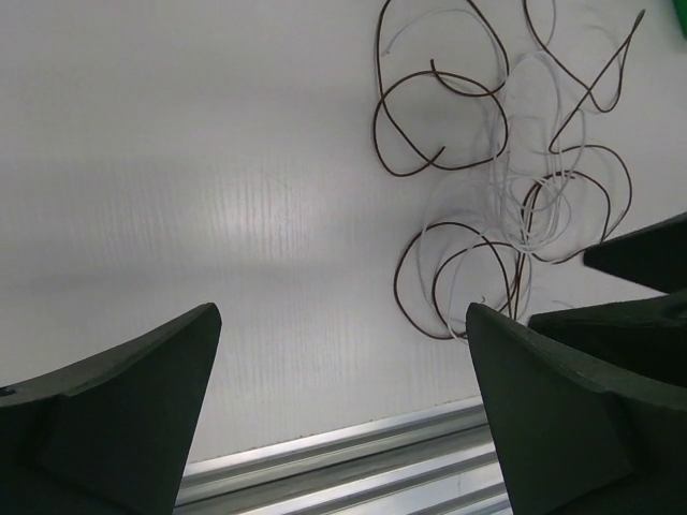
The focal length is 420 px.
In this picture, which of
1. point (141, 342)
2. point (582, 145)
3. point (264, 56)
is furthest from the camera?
point (582, 145)

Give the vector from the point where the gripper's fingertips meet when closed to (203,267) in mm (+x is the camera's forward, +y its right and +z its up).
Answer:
(91, -80, 15)

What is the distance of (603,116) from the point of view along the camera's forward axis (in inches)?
13.55

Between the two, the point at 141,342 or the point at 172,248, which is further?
the point at 172,248

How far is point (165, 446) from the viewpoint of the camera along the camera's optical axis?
0.11m

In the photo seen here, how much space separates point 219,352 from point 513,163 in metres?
0.25

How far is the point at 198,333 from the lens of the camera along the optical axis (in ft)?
0.42

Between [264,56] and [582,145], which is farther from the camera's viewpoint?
[582,145]

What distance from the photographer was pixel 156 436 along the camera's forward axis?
0.10 meters

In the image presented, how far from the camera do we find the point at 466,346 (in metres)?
0.32

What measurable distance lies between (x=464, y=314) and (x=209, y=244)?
0.611ft

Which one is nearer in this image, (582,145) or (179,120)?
(179,120)

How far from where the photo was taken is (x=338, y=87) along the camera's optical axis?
259 mm

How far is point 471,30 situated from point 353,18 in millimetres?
89

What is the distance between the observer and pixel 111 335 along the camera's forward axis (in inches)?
8.92

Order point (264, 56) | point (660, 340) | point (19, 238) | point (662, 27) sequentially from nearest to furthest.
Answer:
point (660, 340)
point (19, 238)
point (264, 56)
point (662, 27)

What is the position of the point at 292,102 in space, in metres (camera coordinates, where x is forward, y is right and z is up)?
(0.250, -0.032, 0.096)

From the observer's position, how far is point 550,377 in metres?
0.09

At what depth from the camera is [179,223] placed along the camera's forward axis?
23.4cm

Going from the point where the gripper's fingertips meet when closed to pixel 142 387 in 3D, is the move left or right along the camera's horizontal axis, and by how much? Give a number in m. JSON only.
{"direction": "left", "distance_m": 0.044}

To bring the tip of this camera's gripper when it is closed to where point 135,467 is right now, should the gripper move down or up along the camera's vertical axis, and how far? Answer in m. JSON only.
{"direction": "down", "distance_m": 0.027}

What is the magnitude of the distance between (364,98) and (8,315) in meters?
0.23

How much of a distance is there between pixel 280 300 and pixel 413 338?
3.95 inches

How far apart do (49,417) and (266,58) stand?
0.745 feet

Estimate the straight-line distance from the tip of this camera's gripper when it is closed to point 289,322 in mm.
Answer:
120

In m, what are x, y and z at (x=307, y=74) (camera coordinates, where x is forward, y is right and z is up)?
(0.251, -0.023, 0.114)

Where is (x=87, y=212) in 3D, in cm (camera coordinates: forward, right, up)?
(21.7, -13.4, 2.7)
